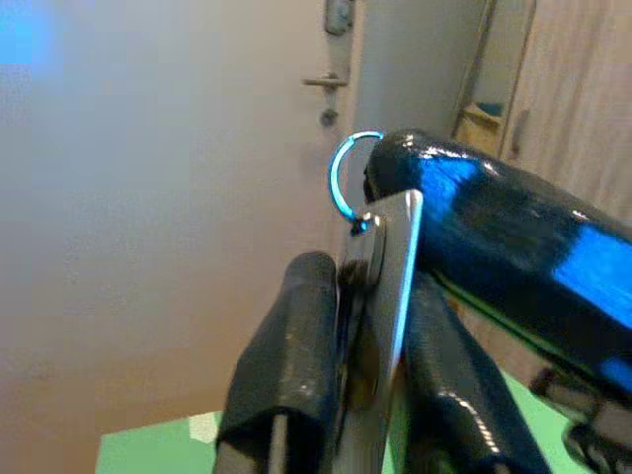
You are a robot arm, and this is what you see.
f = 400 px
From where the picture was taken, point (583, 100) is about 0.769 meters away.
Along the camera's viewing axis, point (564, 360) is 0.097 meters out.
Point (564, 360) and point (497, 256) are 0.033 meters apart.
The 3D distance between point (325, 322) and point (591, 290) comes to 0.063 meters.
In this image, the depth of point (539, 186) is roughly 0.098 meters.
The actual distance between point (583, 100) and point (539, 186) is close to 0.852 meters.
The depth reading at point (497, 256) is 0.090 meters.
